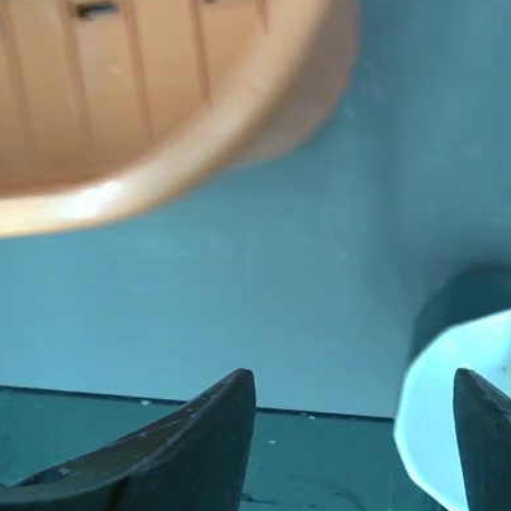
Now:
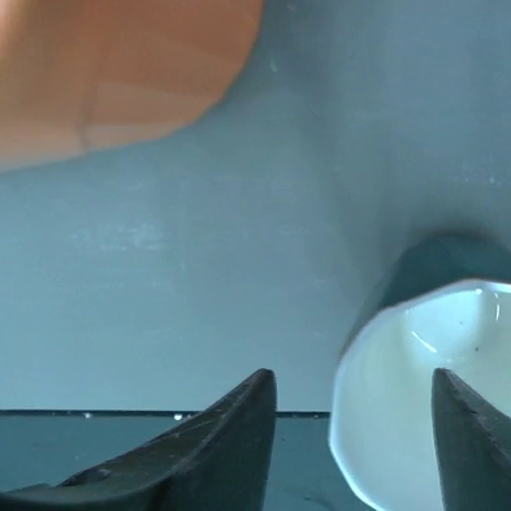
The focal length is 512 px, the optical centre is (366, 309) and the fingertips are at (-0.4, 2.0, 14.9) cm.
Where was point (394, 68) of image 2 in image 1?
[452, 123]
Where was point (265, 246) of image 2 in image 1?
[323, 267]
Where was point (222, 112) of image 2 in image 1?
[305, 151]
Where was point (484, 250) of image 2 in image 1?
out of view
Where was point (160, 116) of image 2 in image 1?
[255, 151]
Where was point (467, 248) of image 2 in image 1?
[506, 281]
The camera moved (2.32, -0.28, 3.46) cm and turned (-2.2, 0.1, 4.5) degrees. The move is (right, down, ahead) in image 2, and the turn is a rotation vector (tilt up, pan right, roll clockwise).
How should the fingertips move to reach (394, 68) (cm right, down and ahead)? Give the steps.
In image 1: (452, 123)
Lens distortion: small
Corrected for the turn = (452, 123) rotated by (2.2, -0.1, -4.5) degrees = (437, 94)
Shift in x = 437 - 394 = 43 px
Pixels from centre = 437 - 366 = 71 px
Depth = (focal length * move right - pixels from centre * move ahead) / shift = (512 * 2.32 - 71 * 3.46) / 43 = (1187.84 - 245.66) / 43 = 942.18 / 43 = 21.9 cm
Right of the camera = (x - centre x) * depth / focal length = (394 - 366) * 21.9 / 512 = 1.2 cm
Down from the camera = (y - centre y) * depth / focal length = (68 - 309) * 21.9 / 512 = -10.3 cm
Offset = (right, down, depth) - fingertips = (1.2, -10.3, 21.9) - (-0.4, 2.0, 14.9) = (1.6, -12.3, 7.0) cm
Would closing now pinch that exact spot? no
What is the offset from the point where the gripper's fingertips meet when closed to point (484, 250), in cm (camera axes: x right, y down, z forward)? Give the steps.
In image 1: out of view, so can't triangulate
Depth: about 21.8 cm
Right of the camera = (x - centre x) * depth / focal length = (484 - 366) * 21.8 / 512 = 5.0 cm
Down from the camera = (y - centre y) * depth / focal length = (250 - 309) * 21.8 / 512 = -2.5 cm
Offset = (right, down, depth) - fingertips = (5.0, -2.5, 21.8) - (-0.4, 2.0, 14.9) = (5.4, -4.5, 6.9) cm
Would closing now pinch that exact spot? no
